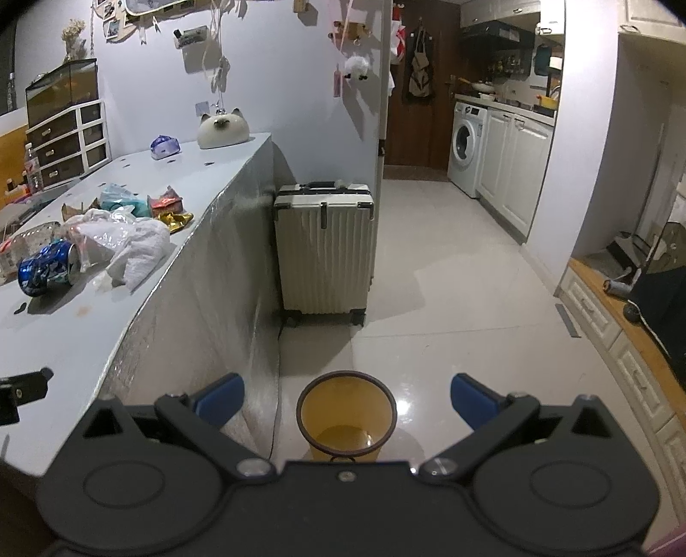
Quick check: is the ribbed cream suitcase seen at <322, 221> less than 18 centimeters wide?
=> No.
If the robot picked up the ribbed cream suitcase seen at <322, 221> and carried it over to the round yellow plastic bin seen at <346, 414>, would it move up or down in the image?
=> down
